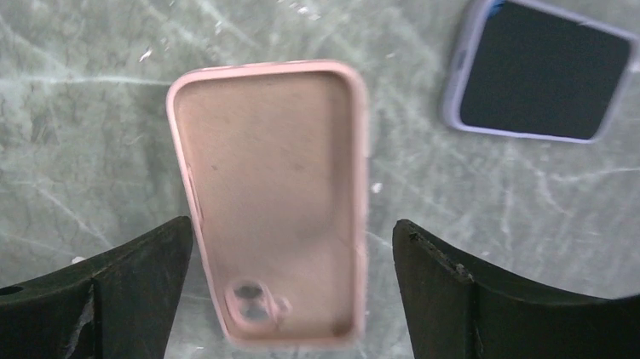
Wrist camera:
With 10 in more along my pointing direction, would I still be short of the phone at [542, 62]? No.
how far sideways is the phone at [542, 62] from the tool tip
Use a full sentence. The lateral move that lines the hand up with the phone at [542, 62] is 14.8 cm to the right.
